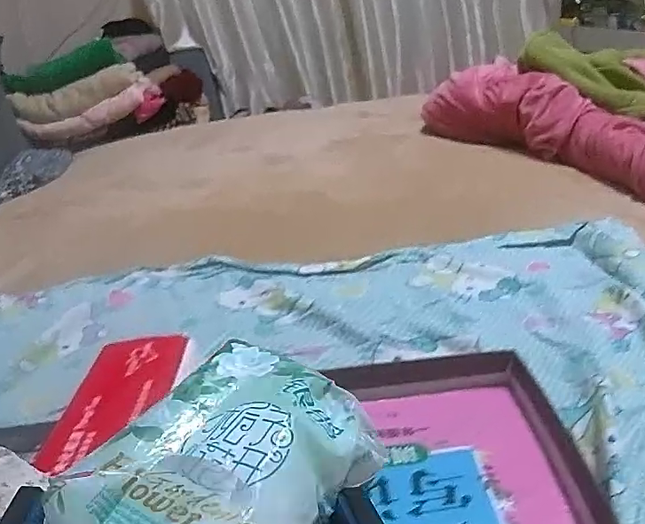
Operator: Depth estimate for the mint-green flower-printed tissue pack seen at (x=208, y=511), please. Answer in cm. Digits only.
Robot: 9.2
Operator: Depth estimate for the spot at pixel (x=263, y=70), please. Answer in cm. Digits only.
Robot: 276.1
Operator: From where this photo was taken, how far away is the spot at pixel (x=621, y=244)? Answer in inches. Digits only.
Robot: 21.8
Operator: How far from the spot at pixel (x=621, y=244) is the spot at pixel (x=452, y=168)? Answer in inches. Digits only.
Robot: 17.4
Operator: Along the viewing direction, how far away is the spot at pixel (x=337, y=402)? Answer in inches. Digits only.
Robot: 4.8
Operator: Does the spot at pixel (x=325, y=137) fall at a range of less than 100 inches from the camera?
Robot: yes
